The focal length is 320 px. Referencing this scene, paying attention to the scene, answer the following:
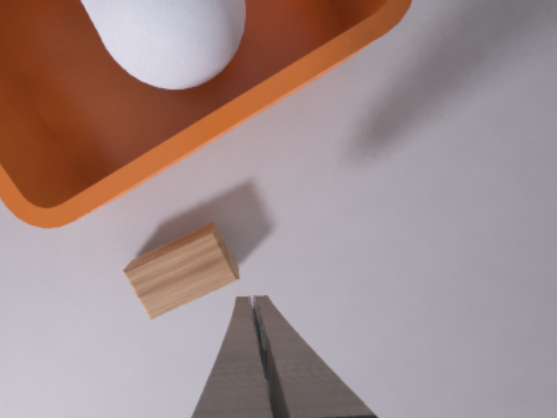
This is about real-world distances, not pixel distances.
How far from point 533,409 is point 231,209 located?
0.208 m

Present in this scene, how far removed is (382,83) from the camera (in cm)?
16.0

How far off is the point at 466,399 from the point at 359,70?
19.3cm

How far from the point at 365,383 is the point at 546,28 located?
20.2cm

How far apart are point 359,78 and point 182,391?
0.634 feet

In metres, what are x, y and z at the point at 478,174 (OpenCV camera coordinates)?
(0.099, -0.019, 0.178)

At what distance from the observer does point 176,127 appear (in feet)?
0.482

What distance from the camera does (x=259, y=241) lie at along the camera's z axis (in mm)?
169

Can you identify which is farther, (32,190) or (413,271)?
(413,271)

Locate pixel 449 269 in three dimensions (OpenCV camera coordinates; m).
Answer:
(0.088, 0.031, 0.188)

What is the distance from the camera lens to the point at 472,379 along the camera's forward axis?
0.205 meters

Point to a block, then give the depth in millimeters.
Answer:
(182, 270), 149 millimeters

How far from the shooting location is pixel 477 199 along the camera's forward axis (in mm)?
181

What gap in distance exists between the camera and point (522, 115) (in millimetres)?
174

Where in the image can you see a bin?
[46,48]

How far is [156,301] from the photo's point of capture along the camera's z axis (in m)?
0.150

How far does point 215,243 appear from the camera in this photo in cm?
14.9
